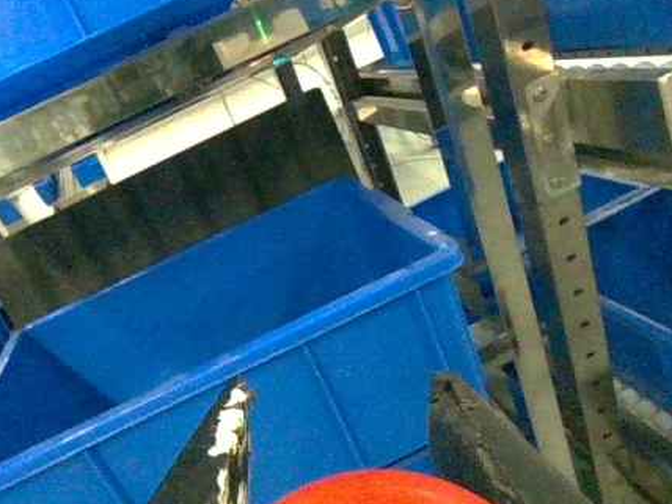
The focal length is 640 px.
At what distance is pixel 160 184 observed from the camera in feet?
2.616

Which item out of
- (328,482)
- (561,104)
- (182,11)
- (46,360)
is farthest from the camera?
(46,360)

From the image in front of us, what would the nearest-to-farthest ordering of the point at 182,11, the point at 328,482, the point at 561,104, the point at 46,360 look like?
the point at 328,482, the point at 182,11, the point at 561,104, the point at 46,360

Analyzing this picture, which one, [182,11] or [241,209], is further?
[241,209]

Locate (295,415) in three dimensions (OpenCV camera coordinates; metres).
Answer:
(-0.030, 0.118, 0.458)

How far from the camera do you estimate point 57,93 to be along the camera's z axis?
44.9cm

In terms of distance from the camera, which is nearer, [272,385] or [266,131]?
[272,385]

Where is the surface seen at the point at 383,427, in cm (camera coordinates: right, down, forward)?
(3.6, 13.5, 48.9)

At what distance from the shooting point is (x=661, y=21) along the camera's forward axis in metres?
0.622

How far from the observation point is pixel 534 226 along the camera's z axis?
1.867ft

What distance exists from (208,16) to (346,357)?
0.267 metres

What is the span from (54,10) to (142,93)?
0.308ft

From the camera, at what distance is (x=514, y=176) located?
57.6cm

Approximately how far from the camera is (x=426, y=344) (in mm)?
483

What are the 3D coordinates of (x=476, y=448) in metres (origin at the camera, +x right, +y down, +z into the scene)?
(0.016, 0.023, 0.076)

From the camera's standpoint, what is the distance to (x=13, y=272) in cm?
77.2

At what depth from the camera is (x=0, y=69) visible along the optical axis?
0.414 meters

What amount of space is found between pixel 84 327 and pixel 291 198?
0.310 m

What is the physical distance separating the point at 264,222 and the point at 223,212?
55 mm

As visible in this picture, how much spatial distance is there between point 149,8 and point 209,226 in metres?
0.439

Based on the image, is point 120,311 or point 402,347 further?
point 120,311

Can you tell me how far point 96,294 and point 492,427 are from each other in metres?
0.738

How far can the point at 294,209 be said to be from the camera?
825 millimetres
